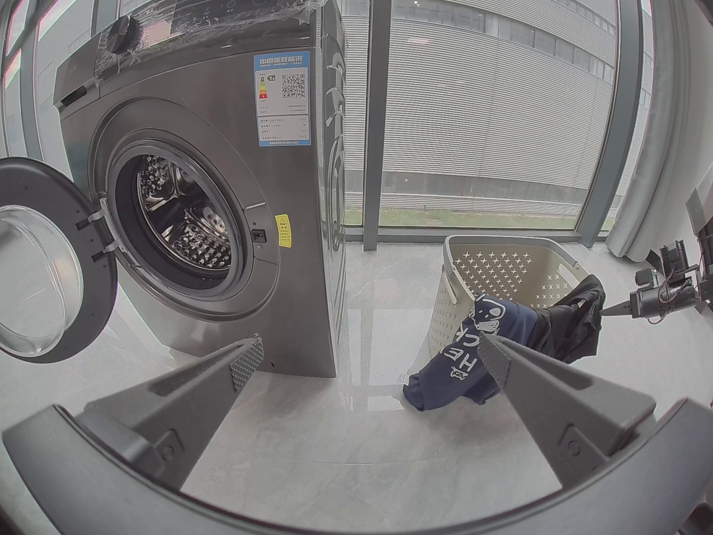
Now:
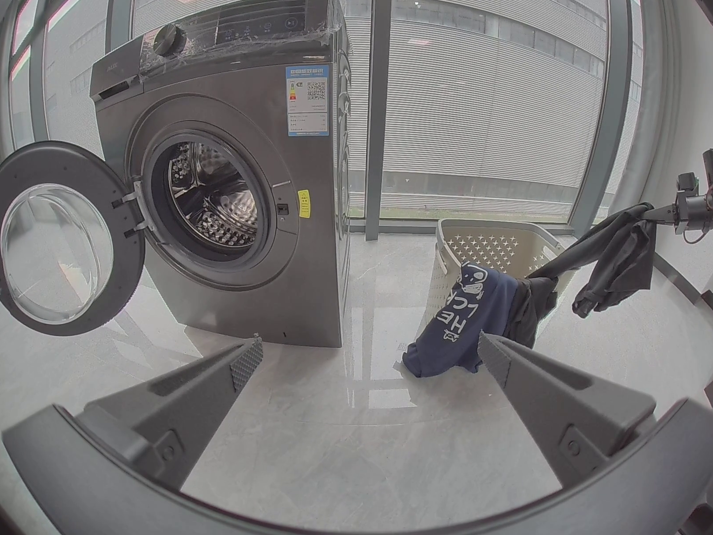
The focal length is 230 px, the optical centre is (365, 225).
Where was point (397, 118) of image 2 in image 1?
[397, 116]
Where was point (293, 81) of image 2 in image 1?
[264, 73]
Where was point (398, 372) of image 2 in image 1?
[399, 402]
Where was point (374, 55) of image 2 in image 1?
[372, 49]
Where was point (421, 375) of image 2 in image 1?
[424, 408]
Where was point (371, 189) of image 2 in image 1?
[369, 193]
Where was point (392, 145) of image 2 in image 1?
[392, 144]
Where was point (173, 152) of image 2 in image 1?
[137, 165]
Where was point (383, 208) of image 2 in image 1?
[382, 210]
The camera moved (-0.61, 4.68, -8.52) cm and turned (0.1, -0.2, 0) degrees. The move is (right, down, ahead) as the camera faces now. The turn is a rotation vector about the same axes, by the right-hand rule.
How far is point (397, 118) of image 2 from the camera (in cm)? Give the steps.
Same point in image 1: (397, 116)
Lens distortion: small
With the camera's turn undone = (397, 116) rotated by (-0.1, 0.2, 0) degrees = (398, 116)
Shift in y = 116 - 118 = -2 px, too small to triangulate
Depth by eye: about 107.0 cm
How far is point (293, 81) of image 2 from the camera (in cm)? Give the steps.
Same point in image 1: (264, 73)
Lens distortion: too large to triangulate
Depth by eye: about 31.0 cm
